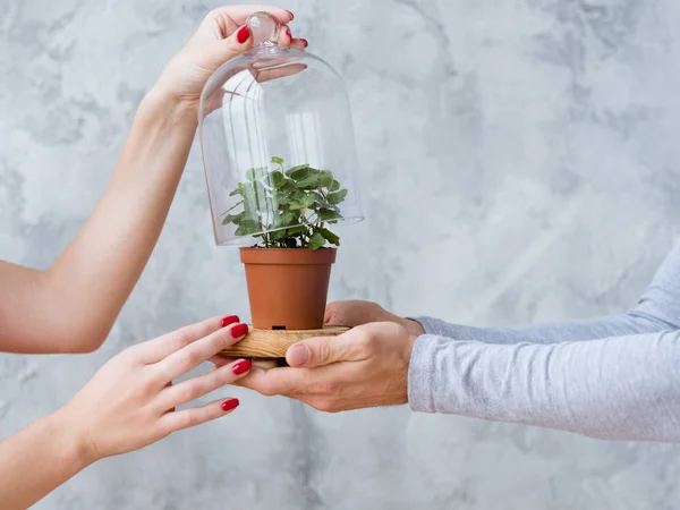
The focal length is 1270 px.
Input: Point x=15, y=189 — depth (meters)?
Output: 1.816
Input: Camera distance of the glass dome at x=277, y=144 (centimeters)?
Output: 140.5
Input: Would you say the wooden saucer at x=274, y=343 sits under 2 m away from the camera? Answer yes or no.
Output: yes
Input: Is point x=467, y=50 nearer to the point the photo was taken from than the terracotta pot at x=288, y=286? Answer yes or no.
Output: no
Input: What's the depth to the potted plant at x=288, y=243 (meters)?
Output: 1.368
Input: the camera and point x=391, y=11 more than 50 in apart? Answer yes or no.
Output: yes
